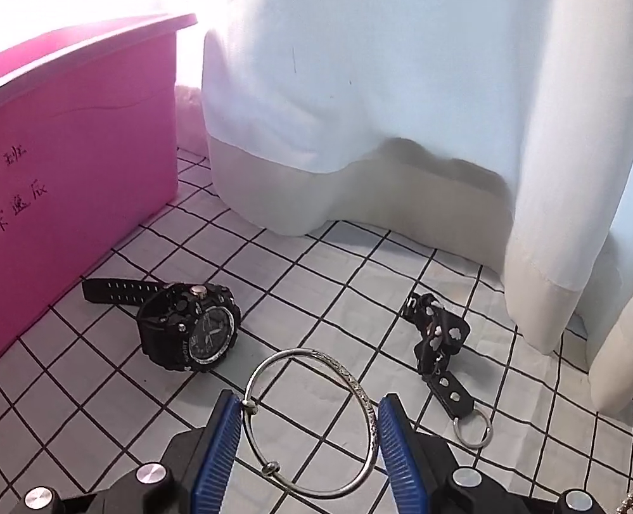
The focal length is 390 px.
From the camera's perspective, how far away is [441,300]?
30.5 centimetres

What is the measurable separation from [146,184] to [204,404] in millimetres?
205

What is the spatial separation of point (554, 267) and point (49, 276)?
14.51 inches

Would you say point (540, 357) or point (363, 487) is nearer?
point (363, 487)

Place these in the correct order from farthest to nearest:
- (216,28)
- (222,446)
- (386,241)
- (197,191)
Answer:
1. (197,191)
2. (386,241)
3. (216,28)
4. (222,446)

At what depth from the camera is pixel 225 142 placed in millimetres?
335

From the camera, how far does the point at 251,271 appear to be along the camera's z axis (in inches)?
12.23

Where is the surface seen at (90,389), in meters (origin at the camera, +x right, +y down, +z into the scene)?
(-0.154, 0.086, 0.220)

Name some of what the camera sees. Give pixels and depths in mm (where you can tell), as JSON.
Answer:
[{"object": "thin silver bangle", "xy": [310, 426]}, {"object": "black watch", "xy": [190, 327], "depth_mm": 211}, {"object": "black leather key strap", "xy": [440, 350], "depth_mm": 250}]

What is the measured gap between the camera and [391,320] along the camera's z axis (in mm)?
286

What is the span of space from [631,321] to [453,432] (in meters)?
0.151

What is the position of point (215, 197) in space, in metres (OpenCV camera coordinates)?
(-0.102, -0.062, 0.384)

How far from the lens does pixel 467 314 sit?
11.68 inches

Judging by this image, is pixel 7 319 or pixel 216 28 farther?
pixel 216 28

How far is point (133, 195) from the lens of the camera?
31.1 cm

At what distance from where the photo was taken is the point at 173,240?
0.332 m

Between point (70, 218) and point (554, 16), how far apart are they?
35.6 cm

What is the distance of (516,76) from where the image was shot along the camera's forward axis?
0.246 metres
